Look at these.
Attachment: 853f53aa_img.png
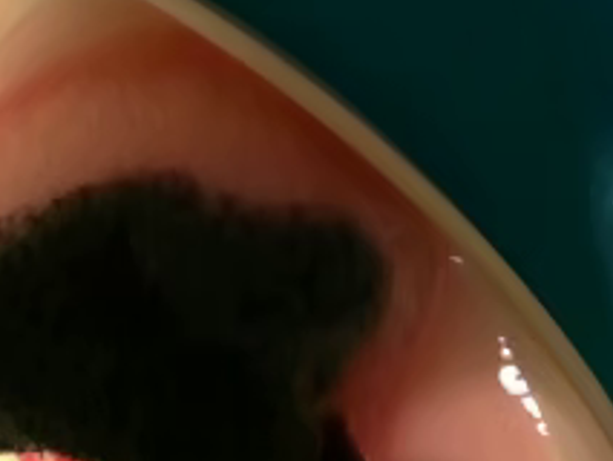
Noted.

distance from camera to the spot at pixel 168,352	0.077 m
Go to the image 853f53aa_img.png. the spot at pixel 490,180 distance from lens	0.093 m
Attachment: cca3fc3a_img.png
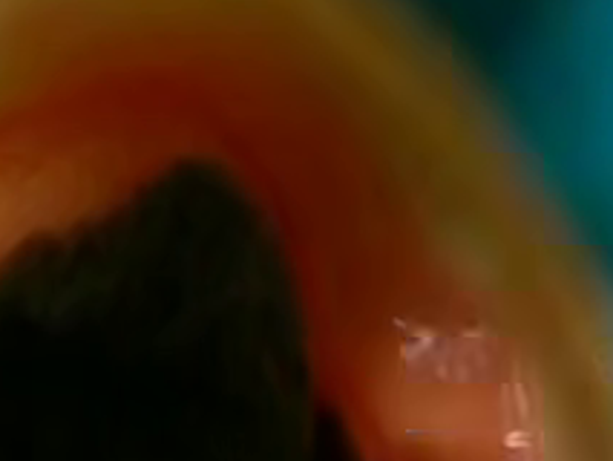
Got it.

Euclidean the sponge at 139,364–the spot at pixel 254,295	0.012 m
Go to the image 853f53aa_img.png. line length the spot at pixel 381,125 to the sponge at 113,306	0.032 m
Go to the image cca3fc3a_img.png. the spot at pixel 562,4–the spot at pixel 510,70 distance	0.008 m
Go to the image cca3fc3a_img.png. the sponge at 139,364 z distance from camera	0.084 m
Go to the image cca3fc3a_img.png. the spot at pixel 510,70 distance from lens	0.084 m
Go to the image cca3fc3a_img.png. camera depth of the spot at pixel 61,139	0.090 m
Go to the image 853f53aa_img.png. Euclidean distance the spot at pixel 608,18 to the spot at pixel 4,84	0.060 m
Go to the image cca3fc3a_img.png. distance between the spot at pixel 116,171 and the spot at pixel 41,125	0.009 m
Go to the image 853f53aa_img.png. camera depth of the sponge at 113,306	0.078 m
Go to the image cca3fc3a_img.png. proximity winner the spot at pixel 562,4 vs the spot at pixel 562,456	The spot at pixel 562,4
